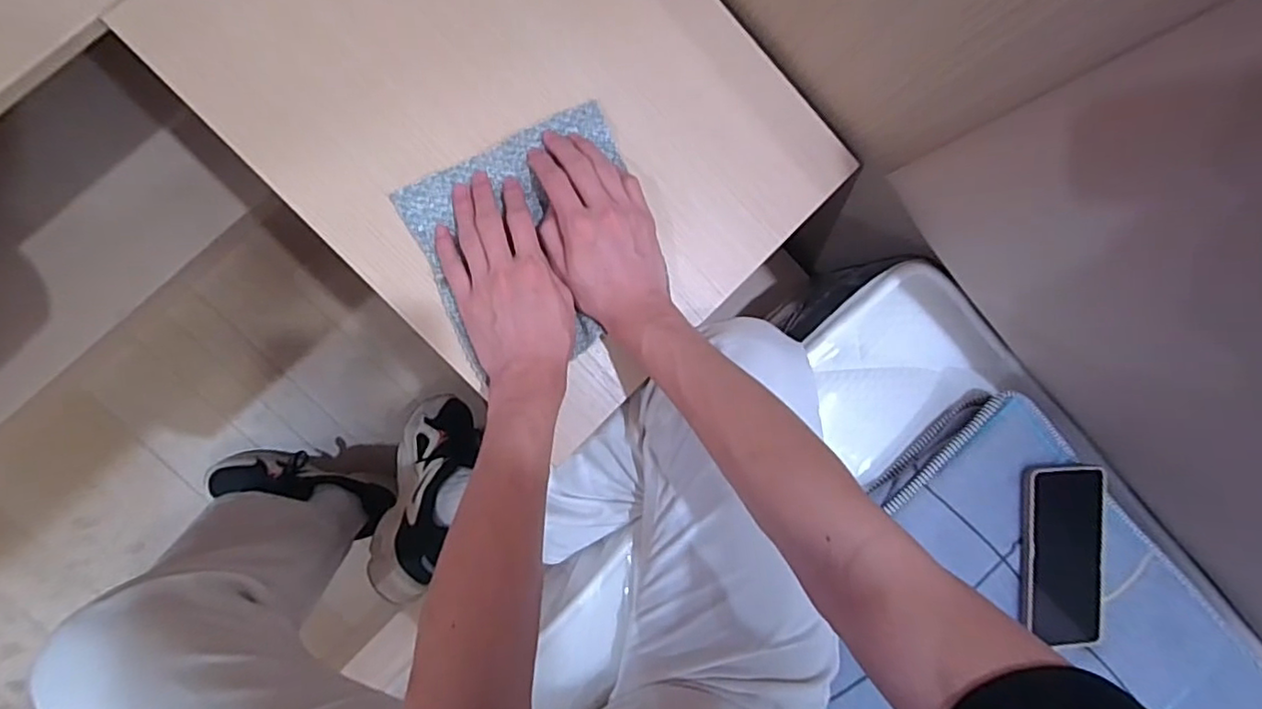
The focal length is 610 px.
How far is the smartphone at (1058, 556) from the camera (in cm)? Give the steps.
Edges: (1064, 465), (1061, 648)
True size across the view ≈ 16.8 cm
Size in the image = √((1064 - 1061)² + (648 - 465)²) = 183 px
Distance from the camera = focal length · true size / size in the image = 610 · 16.8 / 183 = 56.0 cm
